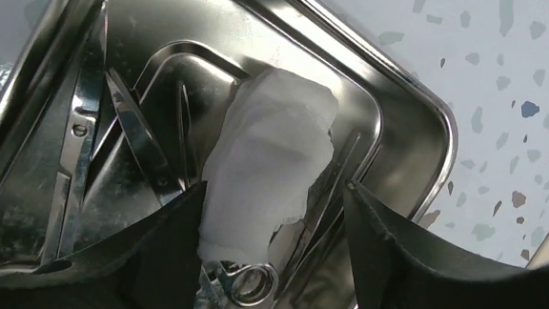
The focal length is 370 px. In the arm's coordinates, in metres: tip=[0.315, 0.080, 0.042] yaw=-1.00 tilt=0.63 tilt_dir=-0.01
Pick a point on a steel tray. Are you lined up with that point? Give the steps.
Steel tray: pixel (204, 13)
Going straight down, the gripper lands at: (278, 185)
Gap right in the picture ≈ -0.020 m
Gap up in the picture ≈ 0.065 m
Picture right, in the arm's axes = (cos(yaw), sin(yaw)) = (cos(-1.00), sin(-1.00)) = (0.540, -0.841)
Picture up, in the arm's axes = (-sin(yaw), cos(yaw)) = (0.841, 0.540)
Move = gap right × picture right + gap up × picture up = -0.020 × (0.540, -0.841) + 0.065 × (0.841, 0.540) = (0.044, 0.052) m
Goal = tip + move = (0.315, 0.080) + (0.044, 0.052) = (0.359, 0.132) m
Distance to move = √(0.044² + 0.052²) = 0.068 m
Lined up (within 0.02 m)? 0.068 ≥ 0.02, so no
